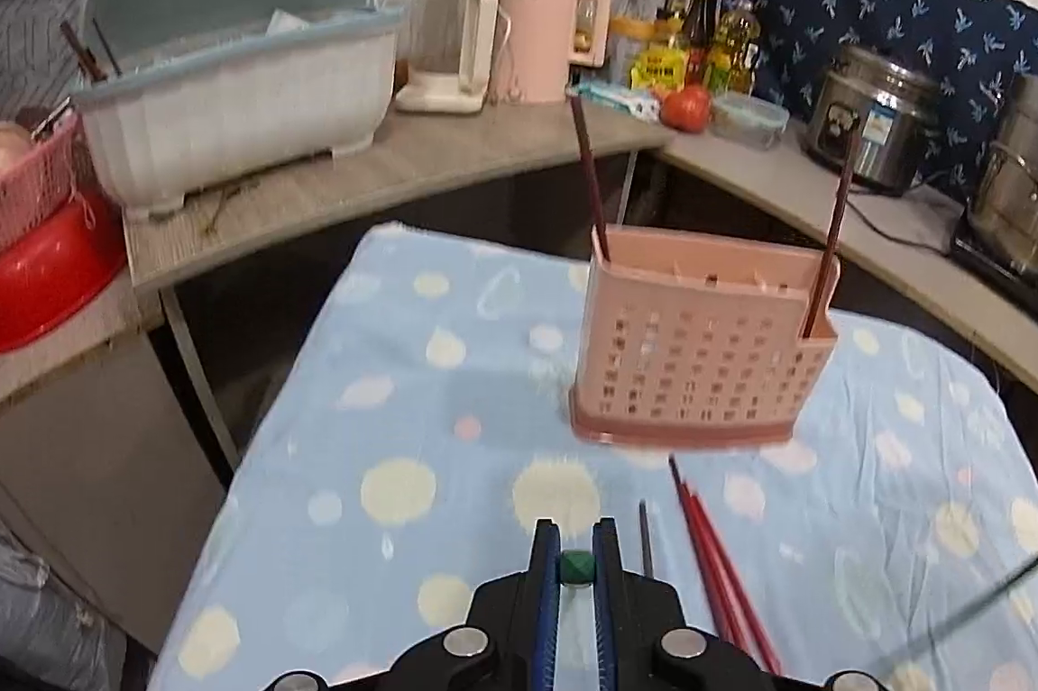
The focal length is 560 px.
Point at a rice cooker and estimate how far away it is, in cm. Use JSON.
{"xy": [877, 117], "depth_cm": 82.3}
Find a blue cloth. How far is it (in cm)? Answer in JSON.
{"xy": [413, 437], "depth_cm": 39.2}
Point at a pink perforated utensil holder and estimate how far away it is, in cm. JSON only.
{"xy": [702, 356], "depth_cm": 36.8}
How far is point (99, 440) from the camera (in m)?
0.483
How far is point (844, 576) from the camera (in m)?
0.350
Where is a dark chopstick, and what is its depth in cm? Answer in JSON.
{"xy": [647, 540], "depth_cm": 36.0}
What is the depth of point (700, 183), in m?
0.970
